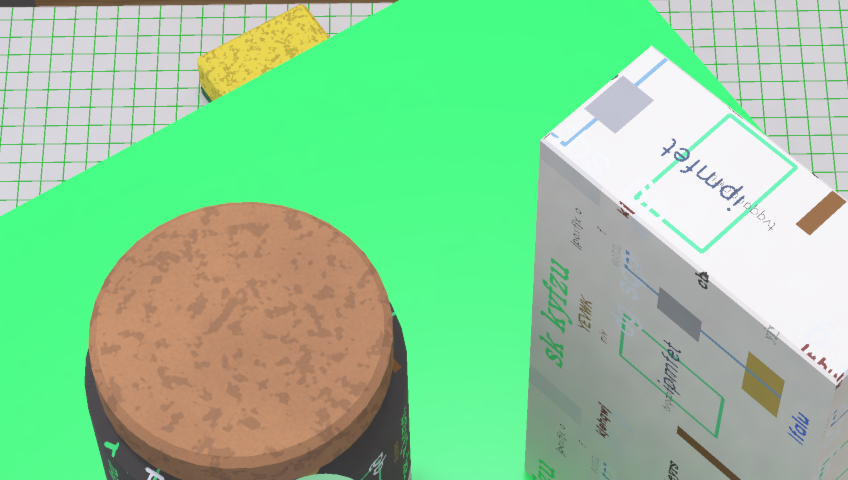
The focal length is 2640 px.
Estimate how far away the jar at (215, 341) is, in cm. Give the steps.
Actual span ≈ 7.7 cm
Endpoints: (89, 341), (404, 341)
Apparent span = 404 - 89 = 315 px
Distance = focal length × actual span / apparent span = 2640 × 7.7 / 315 = 64.5 cm
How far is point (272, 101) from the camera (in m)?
0.826
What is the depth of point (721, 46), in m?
1.267
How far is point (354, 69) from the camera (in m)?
0.832
